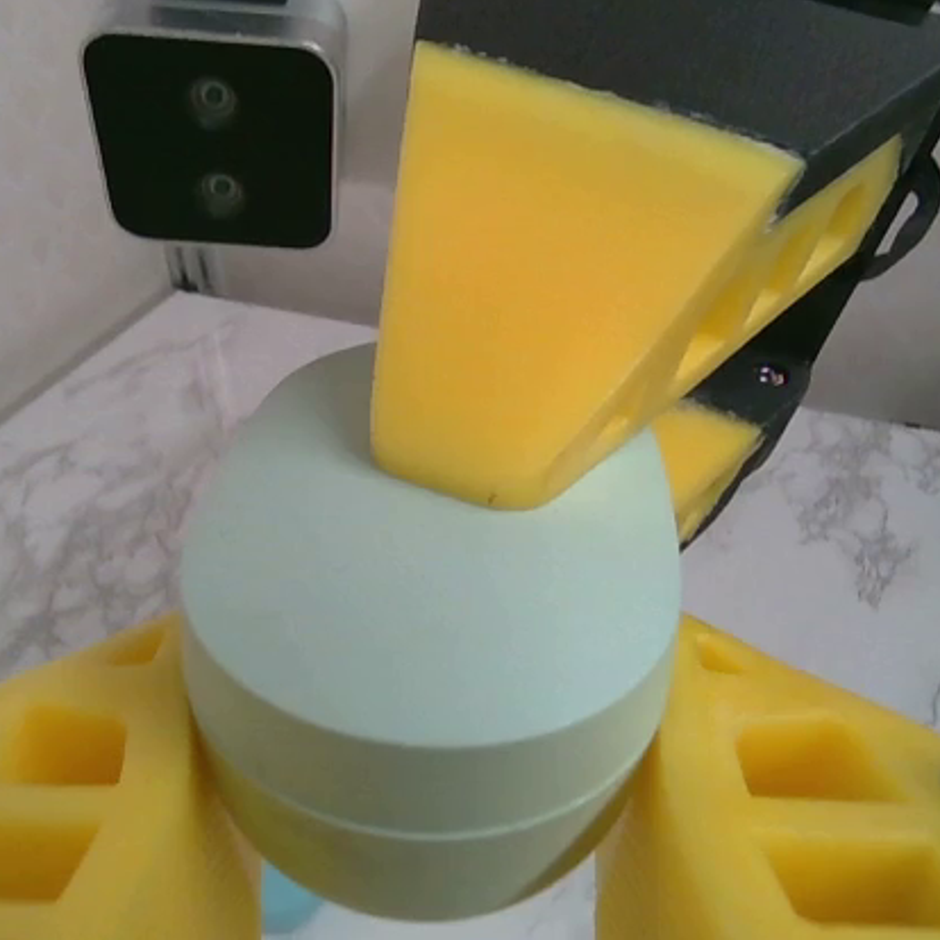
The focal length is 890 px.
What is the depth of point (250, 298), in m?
0.878
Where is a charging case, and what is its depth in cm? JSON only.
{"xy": [421, 636], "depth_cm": 6.0}
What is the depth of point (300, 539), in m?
0.067
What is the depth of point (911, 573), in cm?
50.2
